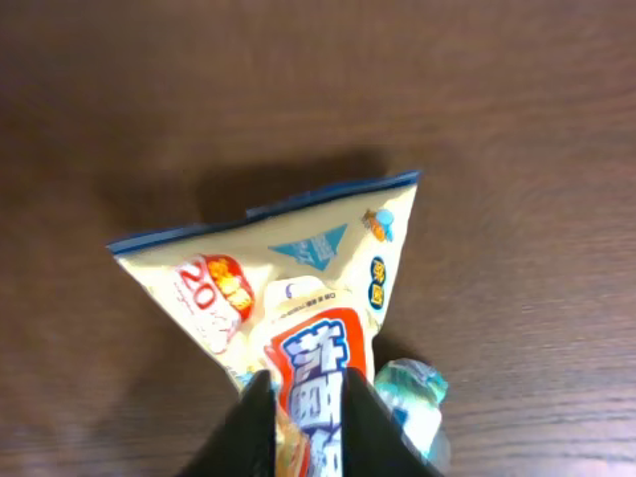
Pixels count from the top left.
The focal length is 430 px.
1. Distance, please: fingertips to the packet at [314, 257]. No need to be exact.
The packet at [314, 257] is 6cm away.
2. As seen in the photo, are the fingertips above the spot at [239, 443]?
Yes.
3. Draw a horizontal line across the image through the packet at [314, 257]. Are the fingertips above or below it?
The fingertips appear below the packet at [314, 257] in the image.
